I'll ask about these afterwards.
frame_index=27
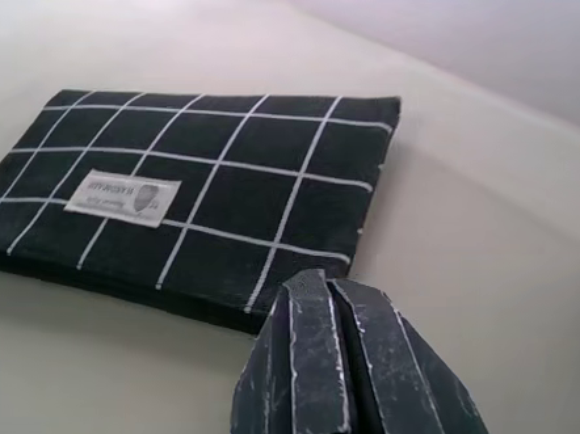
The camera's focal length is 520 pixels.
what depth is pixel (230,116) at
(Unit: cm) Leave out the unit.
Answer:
25.3
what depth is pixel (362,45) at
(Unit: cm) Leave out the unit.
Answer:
30.8
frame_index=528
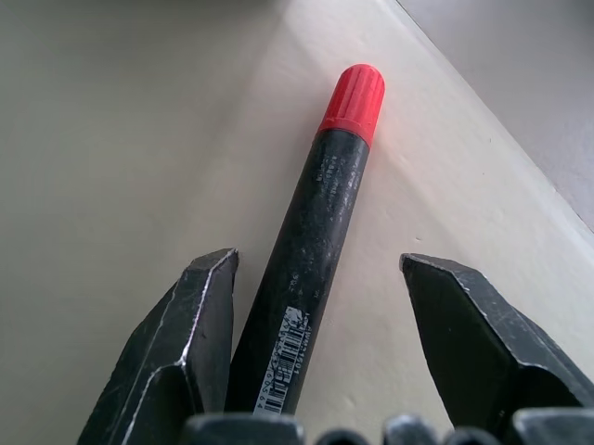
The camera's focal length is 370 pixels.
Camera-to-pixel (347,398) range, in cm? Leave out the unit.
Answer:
10.2
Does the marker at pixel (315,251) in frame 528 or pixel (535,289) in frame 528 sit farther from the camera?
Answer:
pixel (535,289) in frame 528
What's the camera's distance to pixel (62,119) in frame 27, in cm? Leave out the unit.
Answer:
29.2
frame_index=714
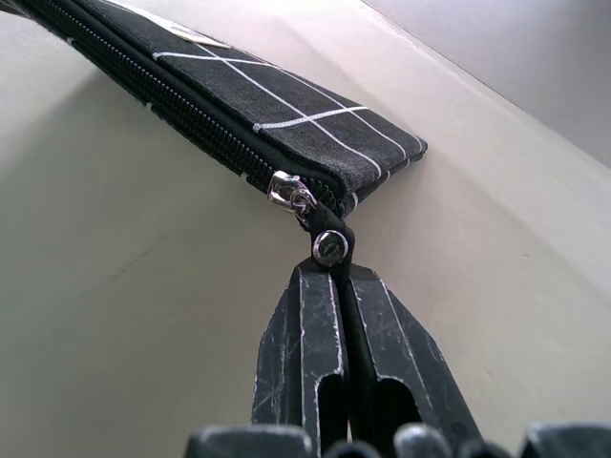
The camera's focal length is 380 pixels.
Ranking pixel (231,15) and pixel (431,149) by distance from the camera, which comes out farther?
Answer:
pixel (231,15)
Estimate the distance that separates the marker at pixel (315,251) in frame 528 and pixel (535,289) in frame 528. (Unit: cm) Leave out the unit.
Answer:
9.2
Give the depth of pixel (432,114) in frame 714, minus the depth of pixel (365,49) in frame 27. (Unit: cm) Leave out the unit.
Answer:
-9.5
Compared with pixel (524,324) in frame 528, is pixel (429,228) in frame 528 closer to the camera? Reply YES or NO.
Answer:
NO
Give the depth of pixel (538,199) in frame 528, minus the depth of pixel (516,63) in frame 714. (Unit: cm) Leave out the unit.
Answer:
-7.4
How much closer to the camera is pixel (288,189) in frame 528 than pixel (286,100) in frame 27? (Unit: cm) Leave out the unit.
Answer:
13.5
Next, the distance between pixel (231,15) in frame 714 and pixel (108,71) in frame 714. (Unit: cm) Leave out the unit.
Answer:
17.6
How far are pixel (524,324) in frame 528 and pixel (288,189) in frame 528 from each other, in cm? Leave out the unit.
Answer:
7.8
